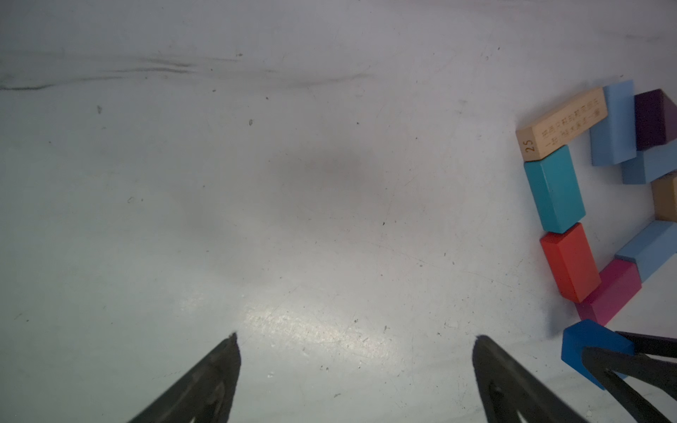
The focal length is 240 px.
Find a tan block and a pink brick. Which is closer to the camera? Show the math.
Tan block: pixel (555, 128), depth: about 17.6 cm
Pink brick: pixel (619, 287), depth: about 20.9 cm
Depths: 17.6 < 20.9
Answer: tan block
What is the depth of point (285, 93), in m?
0.140
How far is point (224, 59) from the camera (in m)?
0.130
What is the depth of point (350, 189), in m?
0.156
